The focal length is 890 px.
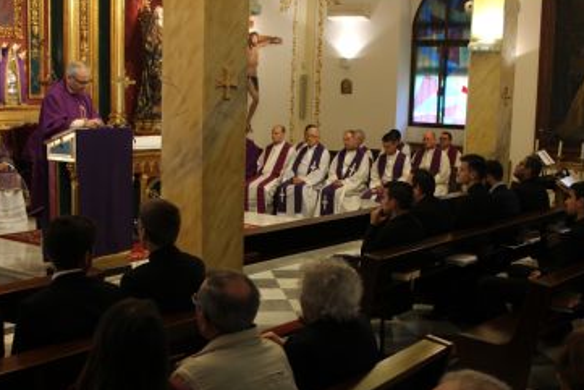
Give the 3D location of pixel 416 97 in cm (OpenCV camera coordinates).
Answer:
(233, -181, 1671)

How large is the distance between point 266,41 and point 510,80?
5.84 meters

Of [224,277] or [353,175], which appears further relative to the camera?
[353,175]

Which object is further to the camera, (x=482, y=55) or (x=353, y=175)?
(x=353, y=175)

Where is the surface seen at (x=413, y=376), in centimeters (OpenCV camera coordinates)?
(51, 76, 367)

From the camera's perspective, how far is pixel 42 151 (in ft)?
32.1

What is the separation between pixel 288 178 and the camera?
12994 mm

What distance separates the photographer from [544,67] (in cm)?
1493

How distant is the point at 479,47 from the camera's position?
9.78 metres

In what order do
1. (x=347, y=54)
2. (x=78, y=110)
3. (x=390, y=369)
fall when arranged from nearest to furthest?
(x=390, y=369), (x=78, y=110), (x=347, y=54)

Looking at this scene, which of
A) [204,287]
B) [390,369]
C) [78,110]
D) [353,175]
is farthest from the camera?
[353,175]

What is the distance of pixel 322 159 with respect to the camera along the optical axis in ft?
42.9

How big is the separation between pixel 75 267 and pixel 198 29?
2.89 m

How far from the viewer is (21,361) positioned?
3403mm

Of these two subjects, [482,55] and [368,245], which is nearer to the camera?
[368,245]

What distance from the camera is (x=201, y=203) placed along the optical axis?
641 cm

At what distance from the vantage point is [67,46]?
41.9 feet

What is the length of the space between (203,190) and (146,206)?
6.83 ft

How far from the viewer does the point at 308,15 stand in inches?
684

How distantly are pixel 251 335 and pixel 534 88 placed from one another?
13.1m

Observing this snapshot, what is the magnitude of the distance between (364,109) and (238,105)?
34.0 ft

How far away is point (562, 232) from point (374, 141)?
940 cm

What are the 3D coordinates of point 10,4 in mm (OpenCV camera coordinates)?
(-3707, -2509, 12207)
